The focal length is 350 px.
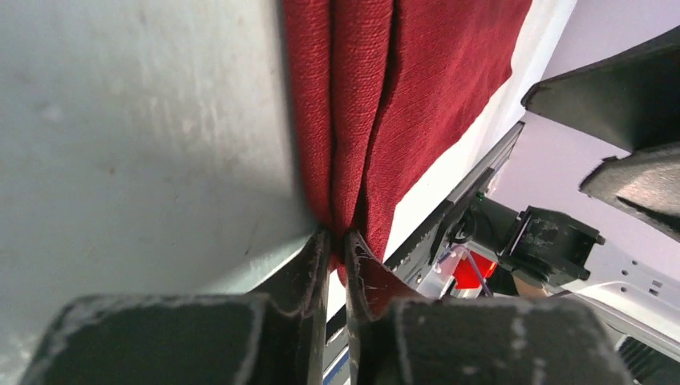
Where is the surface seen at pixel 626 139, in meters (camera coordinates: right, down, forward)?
(0.159, -0.030, 0.190)

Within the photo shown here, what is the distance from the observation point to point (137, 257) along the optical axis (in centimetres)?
8.1

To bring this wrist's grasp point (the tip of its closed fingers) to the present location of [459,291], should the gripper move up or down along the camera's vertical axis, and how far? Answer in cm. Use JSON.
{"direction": "down", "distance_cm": 26.2}

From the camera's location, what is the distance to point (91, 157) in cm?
6.3

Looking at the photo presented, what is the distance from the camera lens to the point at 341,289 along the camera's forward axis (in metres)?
0.215

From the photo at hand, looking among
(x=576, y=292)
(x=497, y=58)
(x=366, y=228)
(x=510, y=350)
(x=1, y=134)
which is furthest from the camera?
(x=576, y=292)

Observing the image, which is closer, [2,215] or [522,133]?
[2,215]

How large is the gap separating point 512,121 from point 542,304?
0.586 meters

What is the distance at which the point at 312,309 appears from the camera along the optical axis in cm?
7.8

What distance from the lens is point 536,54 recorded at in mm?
431

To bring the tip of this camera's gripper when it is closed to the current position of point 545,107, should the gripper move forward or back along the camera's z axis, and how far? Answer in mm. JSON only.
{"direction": "forward", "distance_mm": 31}

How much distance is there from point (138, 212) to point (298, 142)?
0.050 metres

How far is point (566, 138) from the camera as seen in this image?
65.4cm

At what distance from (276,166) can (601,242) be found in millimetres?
436

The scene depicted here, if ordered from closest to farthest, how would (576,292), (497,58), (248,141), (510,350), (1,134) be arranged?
(510,350) → (1,134) → (248,141) → (497,58) → (576,292)

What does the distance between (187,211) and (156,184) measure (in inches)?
0.49

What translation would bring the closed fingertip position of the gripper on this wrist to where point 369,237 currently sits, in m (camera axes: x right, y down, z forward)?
(0.014, 0.002, 0.009)

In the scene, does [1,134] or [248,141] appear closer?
[1,134]

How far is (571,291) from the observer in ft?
1.311

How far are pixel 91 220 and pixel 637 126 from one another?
243 mm

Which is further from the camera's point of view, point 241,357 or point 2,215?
point 2,215

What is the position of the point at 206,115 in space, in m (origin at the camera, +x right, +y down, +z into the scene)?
(-0.031, -0.018, 0.079)

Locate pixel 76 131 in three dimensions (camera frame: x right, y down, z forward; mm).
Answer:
(-46, -11, 59)

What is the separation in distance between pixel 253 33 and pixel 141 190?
0.043 m

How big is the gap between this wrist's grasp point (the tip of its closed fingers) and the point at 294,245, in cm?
2.0

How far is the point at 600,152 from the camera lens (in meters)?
0.630

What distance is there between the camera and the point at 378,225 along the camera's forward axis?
0.165 meters
